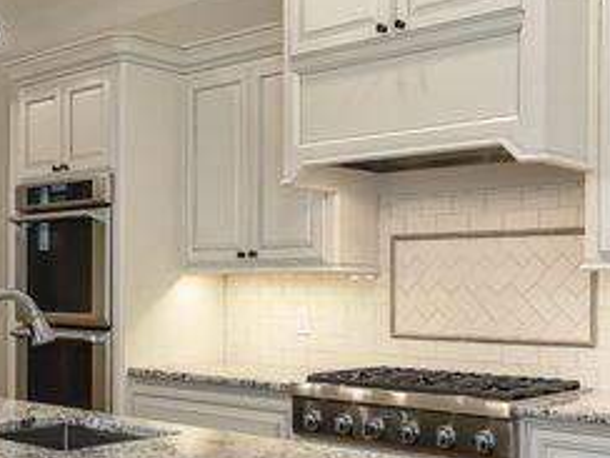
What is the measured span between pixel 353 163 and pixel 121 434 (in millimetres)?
1634

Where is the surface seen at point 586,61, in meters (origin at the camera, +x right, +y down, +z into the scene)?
(0.89, -0.53, 3.23)

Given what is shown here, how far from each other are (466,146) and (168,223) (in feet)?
5.57

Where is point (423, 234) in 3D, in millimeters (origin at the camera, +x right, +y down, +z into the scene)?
(474, 24, 3979)

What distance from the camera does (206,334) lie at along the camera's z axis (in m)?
4.61

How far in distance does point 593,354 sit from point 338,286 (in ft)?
3.87

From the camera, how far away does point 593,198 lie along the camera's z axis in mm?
3209

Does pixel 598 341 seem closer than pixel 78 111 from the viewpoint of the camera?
Yes

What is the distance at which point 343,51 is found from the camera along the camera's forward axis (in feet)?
11.3

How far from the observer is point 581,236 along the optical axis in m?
3.55

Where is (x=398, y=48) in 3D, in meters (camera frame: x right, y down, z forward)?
(0.31, -0.60, 3.33)

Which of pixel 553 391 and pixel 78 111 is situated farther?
pixel 78 111

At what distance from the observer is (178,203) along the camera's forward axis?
447 cm

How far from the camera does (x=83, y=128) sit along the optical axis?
441cm

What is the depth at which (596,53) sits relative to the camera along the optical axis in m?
3.21

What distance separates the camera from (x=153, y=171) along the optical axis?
4362mm

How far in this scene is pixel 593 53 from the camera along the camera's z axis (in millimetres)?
3220

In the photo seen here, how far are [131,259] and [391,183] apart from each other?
3.87 feet

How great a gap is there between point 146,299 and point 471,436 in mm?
1796

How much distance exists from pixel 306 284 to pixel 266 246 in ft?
1.26
